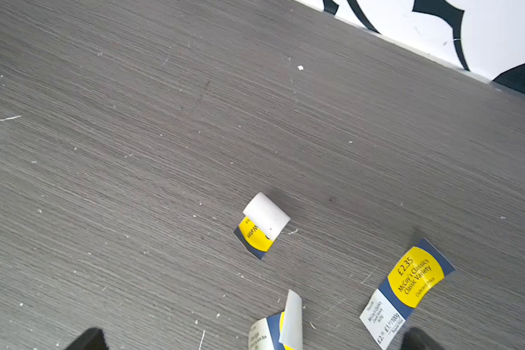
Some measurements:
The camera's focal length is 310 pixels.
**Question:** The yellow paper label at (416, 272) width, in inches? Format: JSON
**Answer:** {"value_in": 2.2}

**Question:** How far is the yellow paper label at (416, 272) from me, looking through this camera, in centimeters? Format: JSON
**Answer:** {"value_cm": 33.1}

